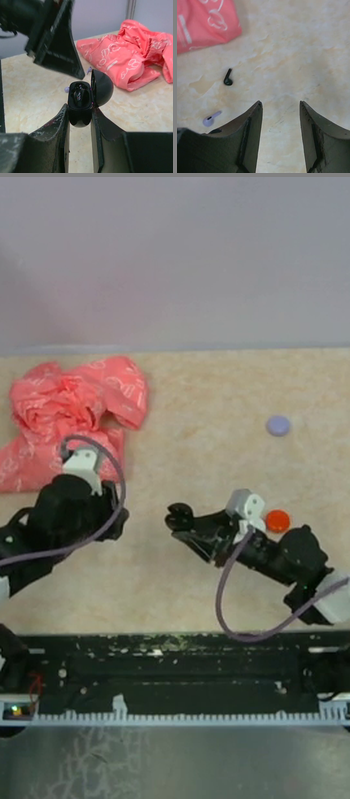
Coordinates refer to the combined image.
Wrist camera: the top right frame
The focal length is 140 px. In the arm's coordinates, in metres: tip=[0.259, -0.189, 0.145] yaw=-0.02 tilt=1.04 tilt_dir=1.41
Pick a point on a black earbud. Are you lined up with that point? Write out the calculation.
Black earbud: at (227, 78)
Where the gripper would land if lowered vertically: (267, 106)
Error right in the picture ≈ -0.074 m
Error up in the picture ≈ 0.051 m
Picture right, in the arm's axes = (cos(yaw), sin(yaw)) = (cos(-0.02), sin(-0.02)) = (1.000, -0.020)
Picture up, in the arm's axes = (-sin(yaw), cos(yaw)) = (0.020, 1.000)
Move = error right × picture right + error up × picture up = -0.074 × (1.000, -0.020) + 0.051 × (0.020, 1.000) = (-0.073, 0.052) m
Goal = tip + move = (0.259, -0.189) + (-0.073, 0.052) = (0.186, -0.137) m
Distance to move = √((-0.073)² + 0.052²) = 0.090 m
Lined up (within 0.02 m)? 0.090 ≥ 0.02, so no
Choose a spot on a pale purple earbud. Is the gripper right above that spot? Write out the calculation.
Pale purple earbud: at (211, 119)
Where the gripper would land if lowered vertically: (267, 106)
Error right in the picture ≈ -0.098 m
Error up in the picture ≈ -0.022 m
Picture right, in the arm's axes = (cos(yaw), sin(yaw)) = (cos(-0.02), sin(-0.02)) = (1.000, -0.020)
Picture up, in the arm's axes = (-sin(yaw), cos(yaw)) = (0.020, 1.000)
Move = error right × picture right + error up × picture up = -0.098 × (1.000, -0.020) + (-0.022) × (0.020, 1.000) = (-0.098, -0.020) m
Goal = tip + move = (0.259, -0.189) + (-0.098, -0.020) = (0.161, -0.209) m
Distance to move = √((-0.098)² + (-0.020)²) = 0.100 m
Lined up (within 0.02 m)? 0.100 ≥ 0.02, so no
